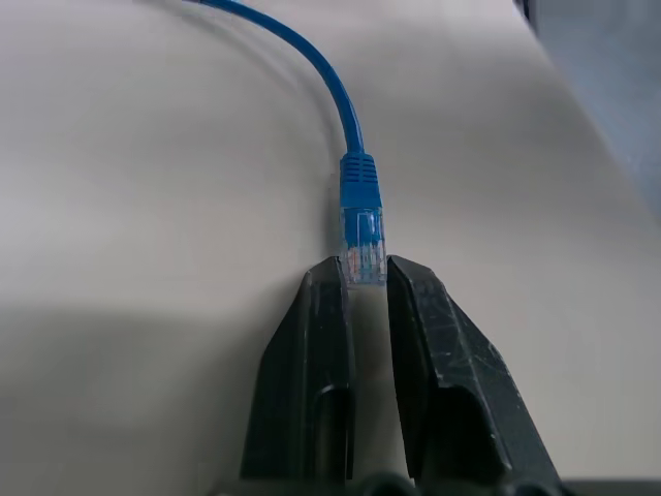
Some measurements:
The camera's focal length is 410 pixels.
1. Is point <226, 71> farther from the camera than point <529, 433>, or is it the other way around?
point <226, 71>
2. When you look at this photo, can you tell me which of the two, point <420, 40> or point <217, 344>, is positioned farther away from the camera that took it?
point <420, 40>
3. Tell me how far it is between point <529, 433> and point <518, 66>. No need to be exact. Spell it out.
eighteen centimetres
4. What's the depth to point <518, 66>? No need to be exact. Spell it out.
eighteen centimetres
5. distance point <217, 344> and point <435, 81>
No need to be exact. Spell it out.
thirteen centimetres
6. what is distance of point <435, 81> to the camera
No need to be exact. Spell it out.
sixteen centimetres
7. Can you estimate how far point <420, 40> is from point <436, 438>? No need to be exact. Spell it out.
seventeen centimetres
